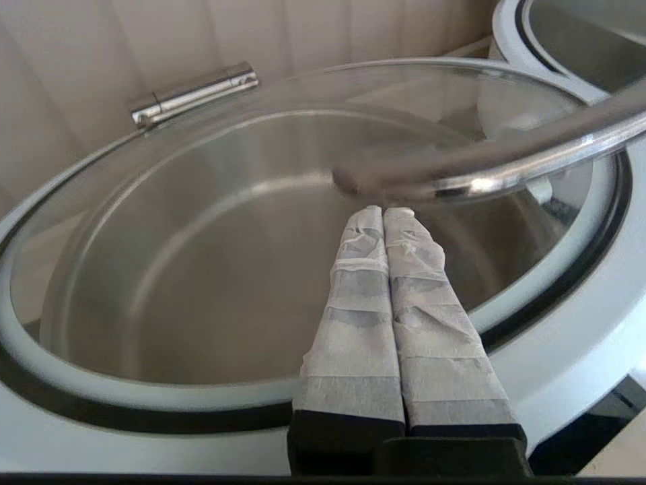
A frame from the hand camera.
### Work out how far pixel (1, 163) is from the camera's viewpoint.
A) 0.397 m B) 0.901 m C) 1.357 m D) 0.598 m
A

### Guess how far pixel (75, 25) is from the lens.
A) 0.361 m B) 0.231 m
A

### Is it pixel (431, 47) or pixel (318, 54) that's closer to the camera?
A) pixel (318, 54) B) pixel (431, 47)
A

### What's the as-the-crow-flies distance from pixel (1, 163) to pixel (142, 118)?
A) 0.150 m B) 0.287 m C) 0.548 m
A

